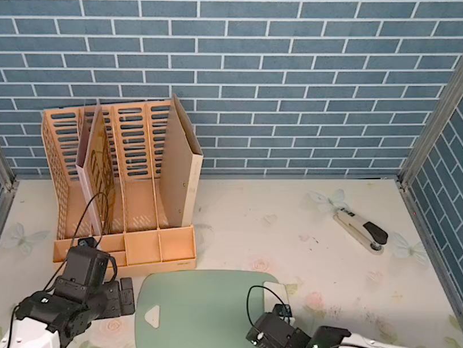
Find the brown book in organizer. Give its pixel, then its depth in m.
(94, 157), 0.901 m
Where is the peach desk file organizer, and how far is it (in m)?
(127, 179), 1.206 m
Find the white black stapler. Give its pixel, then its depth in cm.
(373, 237), 105.2 cm
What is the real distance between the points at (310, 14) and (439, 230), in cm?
66.6
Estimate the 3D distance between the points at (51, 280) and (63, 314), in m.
0.091
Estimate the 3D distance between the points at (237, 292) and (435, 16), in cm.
75.2
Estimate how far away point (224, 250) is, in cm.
108.2
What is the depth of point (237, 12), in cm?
90.0
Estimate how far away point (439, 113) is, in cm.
108.1
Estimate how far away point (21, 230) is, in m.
1.112
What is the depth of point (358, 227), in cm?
109.6
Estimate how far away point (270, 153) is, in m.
1.212
